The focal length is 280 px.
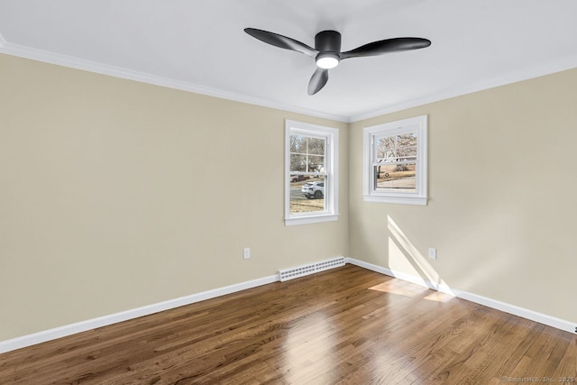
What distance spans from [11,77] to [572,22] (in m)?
4.16

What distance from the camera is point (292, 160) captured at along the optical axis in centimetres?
406

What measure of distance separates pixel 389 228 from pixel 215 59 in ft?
10.1

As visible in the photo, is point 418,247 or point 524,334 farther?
point 418,247

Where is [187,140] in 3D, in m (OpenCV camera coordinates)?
(-1.09, -0.57, 3.09)

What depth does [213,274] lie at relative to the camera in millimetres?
3291

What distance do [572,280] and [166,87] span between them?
14.0 feet

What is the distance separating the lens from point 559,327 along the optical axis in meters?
2.58

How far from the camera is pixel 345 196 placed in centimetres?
463

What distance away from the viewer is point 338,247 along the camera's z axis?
4.54 m

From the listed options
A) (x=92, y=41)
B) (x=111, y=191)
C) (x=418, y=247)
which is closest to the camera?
(x=92, y=41)

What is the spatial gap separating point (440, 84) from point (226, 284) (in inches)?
130

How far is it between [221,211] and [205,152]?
70 cm

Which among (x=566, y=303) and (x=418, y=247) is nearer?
(x=566, y=303)

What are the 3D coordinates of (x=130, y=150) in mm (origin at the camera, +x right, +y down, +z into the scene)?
(-1543, -413, 2766)

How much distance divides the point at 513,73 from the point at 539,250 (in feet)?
5.66

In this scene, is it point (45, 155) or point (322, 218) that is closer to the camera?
point (45, 155)

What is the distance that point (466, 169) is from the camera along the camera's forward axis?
3211mm

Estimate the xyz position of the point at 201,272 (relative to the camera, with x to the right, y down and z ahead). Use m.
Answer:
(-0.98, 0.91, 3.21)

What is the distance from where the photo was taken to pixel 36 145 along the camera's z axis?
7.75ft

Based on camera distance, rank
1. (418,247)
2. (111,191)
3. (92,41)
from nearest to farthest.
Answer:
(92,41) < (111,191) < (418,247)

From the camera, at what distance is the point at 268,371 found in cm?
201

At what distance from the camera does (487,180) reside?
304cm
